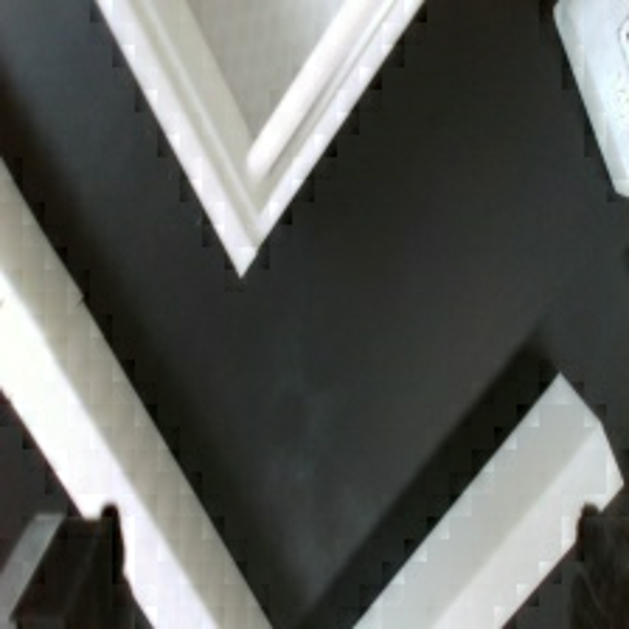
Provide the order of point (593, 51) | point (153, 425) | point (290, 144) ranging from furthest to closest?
1. point (153, 425)
2. point (593, 51)
3. point (290, 144)

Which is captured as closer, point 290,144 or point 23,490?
point 290,144

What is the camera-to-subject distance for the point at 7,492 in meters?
0.20

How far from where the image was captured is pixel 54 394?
0.16m

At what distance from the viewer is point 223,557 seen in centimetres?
20.3

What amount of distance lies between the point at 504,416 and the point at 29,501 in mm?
218

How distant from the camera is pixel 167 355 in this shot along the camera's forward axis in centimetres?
19.4

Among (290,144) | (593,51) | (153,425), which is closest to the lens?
(290,144)

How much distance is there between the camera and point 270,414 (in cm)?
20.0

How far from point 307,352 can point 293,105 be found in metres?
0.08

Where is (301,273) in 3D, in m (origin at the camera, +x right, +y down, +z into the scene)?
(-0.007, -0.009, 0.190)

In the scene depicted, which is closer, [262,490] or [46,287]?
[46,287]

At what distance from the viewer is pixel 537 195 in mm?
189

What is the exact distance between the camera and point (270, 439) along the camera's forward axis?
0.663 feet

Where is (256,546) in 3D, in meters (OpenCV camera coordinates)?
(-0.029, 0.063, 0.210)

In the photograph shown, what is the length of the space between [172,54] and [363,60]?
0.05 m

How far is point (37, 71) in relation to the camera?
6.77 inches

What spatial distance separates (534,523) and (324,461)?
89mm

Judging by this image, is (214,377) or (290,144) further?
(214,377)

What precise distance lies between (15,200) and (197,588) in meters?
0.11

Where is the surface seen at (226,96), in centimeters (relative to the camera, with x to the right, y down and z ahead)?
(-3.4, -4.4, 16.4)

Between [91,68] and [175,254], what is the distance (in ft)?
0.17

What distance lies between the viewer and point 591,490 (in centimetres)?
17.8
